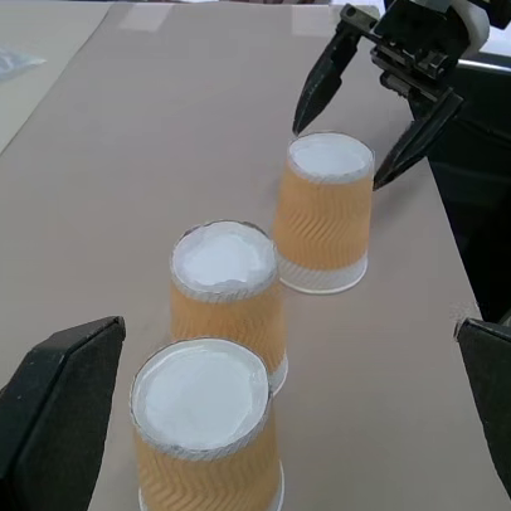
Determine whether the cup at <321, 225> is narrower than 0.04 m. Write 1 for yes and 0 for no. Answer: 0
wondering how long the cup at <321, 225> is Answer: I'd say 10.1 cm.
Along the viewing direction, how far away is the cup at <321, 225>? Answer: Approximately 29.6 cm.
